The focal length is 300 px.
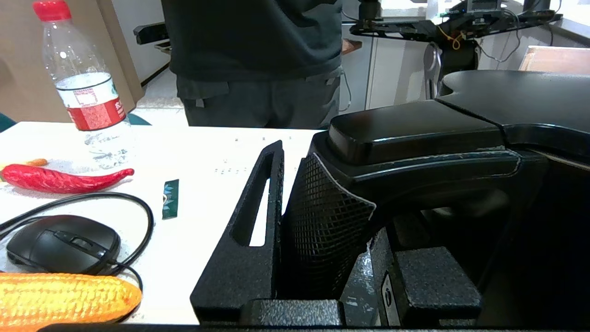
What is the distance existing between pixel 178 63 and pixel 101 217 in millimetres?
383

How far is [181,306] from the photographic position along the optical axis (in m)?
0.273

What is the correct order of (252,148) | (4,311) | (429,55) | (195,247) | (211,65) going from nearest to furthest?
(4,311) → (195,247) → (252,148) → (211,65) → (429,55)

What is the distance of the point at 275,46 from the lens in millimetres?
574

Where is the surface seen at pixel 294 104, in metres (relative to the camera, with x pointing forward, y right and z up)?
(0.648, -0.004, 0.142)

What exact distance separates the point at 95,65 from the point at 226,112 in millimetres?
295

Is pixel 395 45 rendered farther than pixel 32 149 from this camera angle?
Yes

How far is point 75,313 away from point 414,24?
4.285 feet

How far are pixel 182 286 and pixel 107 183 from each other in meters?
0.195

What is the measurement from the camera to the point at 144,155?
1.497 feet

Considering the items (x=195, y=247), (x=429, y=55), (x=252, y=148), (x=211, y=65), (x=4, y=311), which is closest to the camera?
(x=4, y=311)

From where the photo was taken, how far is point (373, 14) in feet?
3.827

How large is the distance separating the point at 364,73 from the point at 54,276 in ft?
5.173

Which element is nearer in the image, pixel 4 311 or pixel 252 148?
pixel 4 311

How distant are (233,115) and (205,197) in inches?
12.26

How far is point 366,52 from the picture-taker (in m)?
1.518

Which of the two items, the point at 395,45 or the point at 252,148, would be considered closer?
the point at 252,148

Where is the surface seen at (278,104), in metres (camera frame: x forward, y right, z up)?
(0.646, -0.038, 0.143)

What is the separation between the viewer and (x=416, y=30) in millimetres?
1153

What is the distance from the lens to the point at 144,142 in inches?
19.05

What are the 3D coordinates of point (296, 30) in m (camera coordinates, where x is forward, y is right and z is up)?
(0.571, 0.000, 0.269)

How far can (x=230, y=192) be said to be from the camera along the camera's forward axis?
1.277ft

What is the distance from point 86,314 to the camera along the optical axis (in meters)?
0.230
